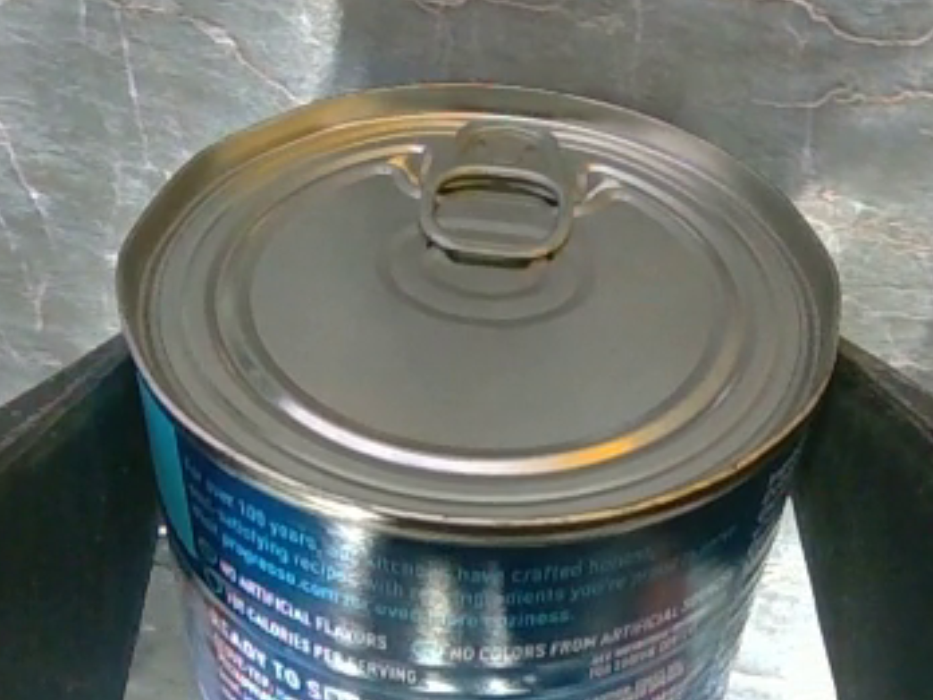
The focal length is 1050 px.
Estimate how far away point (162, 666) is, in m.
0.266
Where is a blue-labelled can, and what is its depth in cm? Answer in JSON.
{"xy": [483, 347], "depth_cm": 11.9}
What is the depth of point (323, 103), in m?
0.149
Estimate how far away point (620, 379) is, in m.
0.116
